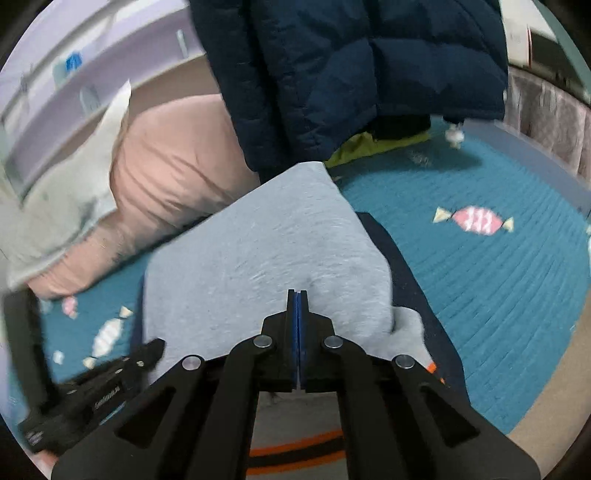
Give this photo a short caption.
Gripper above clothes on a bed
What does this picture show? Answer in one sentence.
A black gripper is held over a bed with a heap of clothes and some pillows on it.
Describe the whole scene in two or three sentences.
A bed with a teal quilted cover patterned with candy shapes has a pink pillow and a white one on the left. A folded grey garment with orange and black stripes lies in the middle, and a dark puffy jacket is at the top. A black gripper reaches in from the bottom of the view.
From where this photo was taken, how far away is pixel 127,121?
~32.9 centimeters
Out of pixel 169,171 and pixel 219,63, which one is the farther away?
pixel 169,171
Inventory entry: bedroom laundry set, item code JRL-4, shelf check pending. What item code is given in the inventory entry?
The item code is JRL-4.
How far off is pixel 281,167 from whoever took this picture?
~29.2 centimeters
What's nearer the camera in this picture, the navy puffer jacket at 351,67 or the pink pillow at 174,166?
the navy puffer jacket
